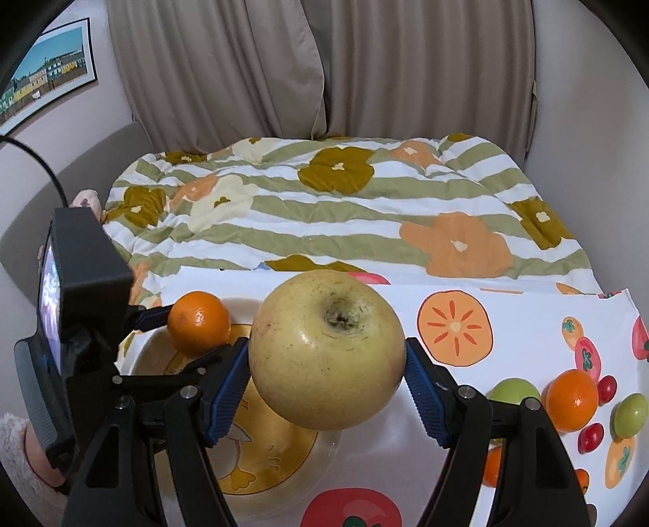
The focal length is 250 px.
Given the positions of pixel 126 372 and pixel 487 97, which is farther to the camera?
pixel 487 97

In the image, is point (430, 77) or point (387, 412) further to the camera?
point (430, 77)

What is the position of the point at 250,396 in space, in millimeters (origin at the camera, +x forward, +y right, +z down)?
(185, -62, 100)

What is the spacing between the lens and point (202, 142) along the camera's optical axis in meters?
1.134

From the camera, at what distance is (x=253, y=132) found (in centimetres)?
103.4

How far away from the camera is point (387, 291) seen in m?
0.252

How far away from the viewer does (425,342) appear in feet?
0.678

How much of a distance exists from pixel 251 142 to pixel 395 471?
4.024 feet

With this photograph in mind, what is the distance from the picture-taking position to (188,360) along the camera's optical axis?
8.23 inches

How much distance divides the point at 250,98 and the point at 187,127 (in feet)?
1.421

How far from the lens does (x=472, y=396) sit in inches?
2.57

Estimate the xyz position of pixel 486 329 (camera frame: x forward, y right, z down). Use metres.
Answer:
(0.204, 0.160, 0.052)

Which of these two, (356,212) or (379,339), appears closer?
(379,339)

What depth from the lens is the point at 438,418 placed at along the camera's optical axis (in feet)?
0.209

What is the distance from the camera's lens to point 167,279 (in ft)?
1.914

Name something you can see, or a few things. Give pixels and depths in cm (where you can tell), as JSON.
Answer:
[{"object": "green-striped flowered quilt", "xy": [325, 211], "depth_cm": 65.7}, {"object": "orange mandarin", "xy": [572, 399]}]

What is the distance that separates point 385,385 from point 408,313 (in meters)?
0.158
